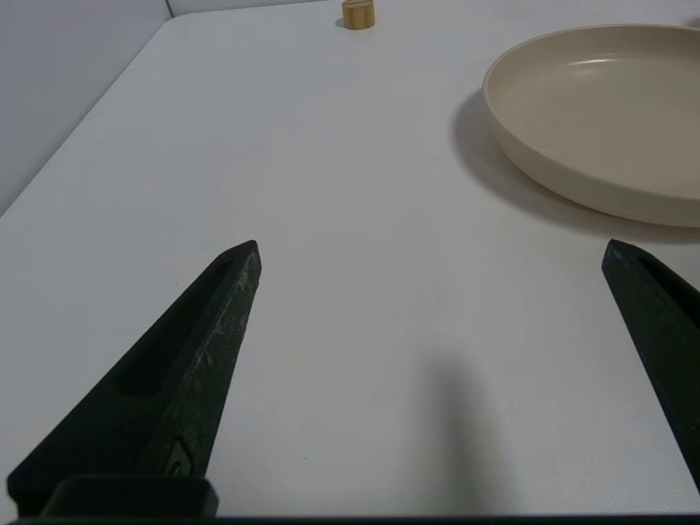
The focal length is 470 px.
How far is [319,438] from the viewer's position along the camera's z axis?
18.3cm

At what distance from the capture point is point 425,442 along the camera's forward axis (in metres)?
0.176

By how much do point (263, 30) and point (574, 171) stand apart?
1.281 ft

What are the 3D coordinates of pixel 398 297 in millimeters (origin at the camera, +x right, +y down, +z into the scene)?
(24, 17, 226)

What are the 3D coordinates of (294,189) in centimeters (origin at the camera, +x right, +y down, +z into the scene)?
(-3.4, -4.6, 29.6)

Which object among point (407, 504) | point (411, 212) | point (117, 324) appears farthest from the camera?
point (411, 212)

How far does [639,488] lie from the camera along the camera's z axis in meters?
0.153

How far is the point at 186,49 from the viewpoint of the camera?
48.0 centimetres

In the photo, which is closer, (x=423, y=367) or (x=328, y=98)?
(x=423, y=367)

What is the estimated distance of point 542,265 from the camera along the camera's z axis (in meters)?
0.227

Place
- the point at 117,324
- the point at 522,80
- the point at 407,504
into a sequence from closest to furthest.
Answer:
1. the point at 407,504
2. the point at 117,324
3. the point at 522,80

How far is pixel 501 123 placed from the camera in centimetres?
25.6

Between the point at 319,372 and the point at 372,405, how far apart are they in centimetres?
2.8

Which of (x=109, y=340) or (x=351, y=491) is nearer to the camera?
(x=351, y=491)

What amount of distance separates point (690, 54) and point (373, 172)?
0.822 ft

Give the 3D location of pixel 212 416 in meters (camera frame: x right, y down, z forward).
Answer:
(-0.025, 0.029, 0.089)

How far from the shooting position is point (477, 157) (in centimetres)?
29.4

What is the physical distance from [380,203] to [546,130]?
12.4 centimetres

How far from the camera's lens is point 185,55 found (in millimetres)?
471

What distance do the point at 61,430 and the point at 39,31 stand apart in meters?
0.392

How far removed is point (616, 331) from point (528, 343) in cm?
3.9

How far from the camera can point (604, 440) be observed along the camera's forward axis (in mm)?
166

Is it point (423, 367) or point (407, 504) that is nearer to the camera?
point (407, 504)
